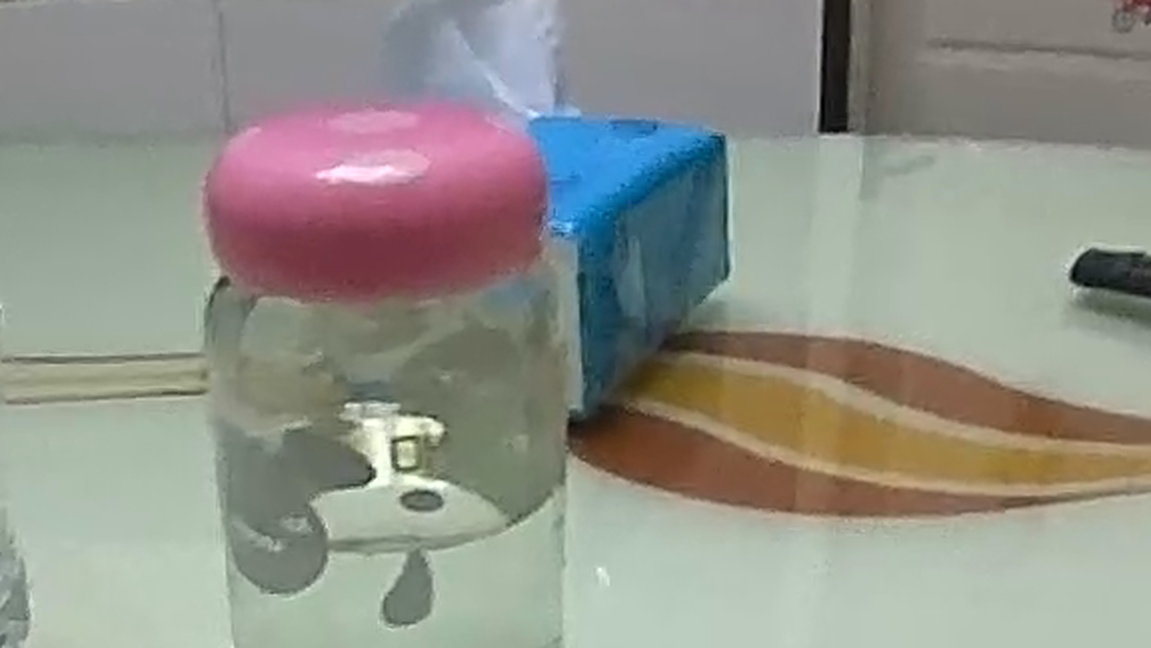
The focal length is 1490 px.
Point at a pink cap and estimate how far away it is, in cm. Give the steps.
Position in the image: (326, 203)
Opposite edges: (207, 213), (548, 192)
Apparent size = √((548 - 207)² + (213 - 192)²) = 342 px
Physical size ≈ 6.2 cm
Depth = focal length × physical size / apparent size = 1490 × 6.2 / 342 = 27.0 cm
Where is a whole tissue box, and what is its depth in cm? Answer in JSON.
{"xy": [636, 195], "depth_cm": 46.5}
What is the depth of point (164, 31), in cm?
186.3
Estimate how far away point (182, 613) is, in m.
0.379
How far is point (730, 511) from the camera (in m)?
0.411
